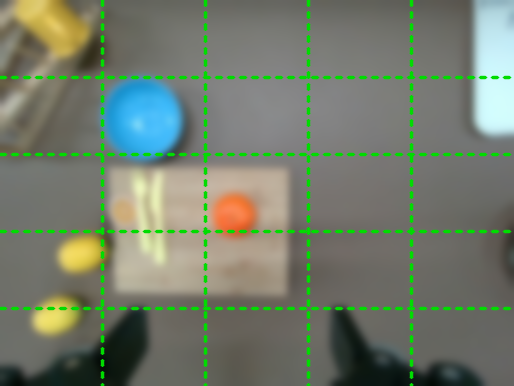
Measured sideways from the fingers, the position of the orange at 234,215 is 0.031 m left.
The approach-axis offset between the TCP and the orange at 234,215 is 0.354 m.
